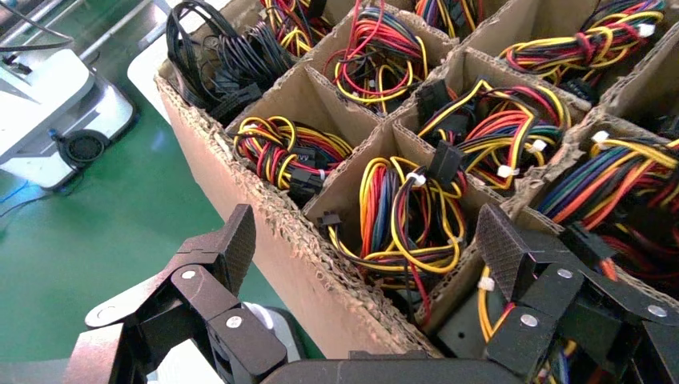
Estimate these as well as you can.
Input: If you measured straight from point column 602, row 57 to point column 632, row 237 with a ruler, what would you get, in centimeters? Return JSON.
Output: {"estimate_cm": 10.6}
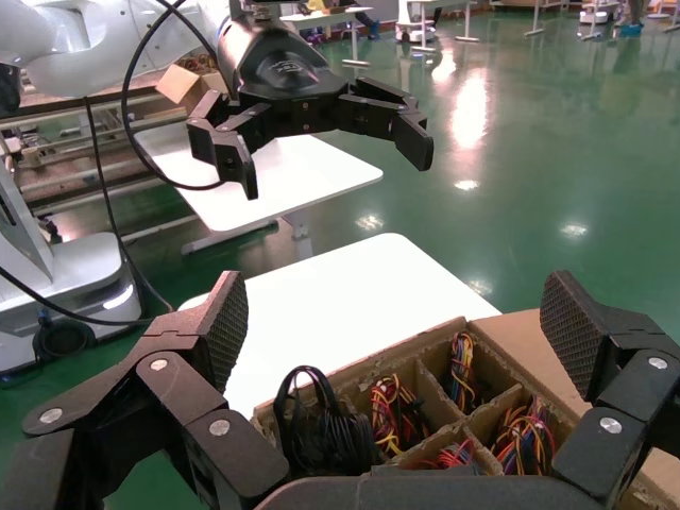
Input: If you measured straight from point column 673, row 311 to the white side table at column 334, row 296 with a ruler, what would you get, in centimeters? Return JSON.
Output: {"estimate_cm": 145.5}
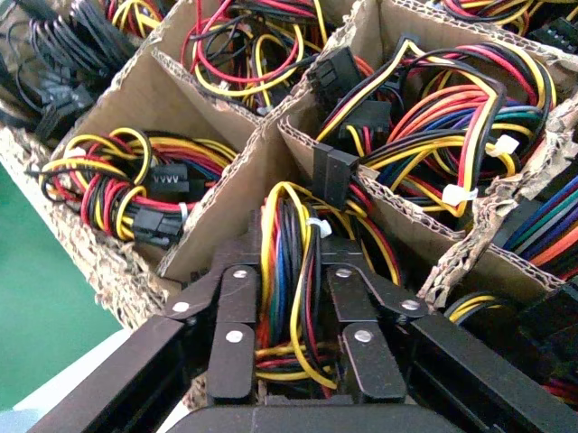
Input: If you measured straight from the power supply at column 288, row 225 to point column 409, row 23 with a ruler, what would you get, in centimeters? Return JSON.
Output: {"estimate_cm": 10.7}
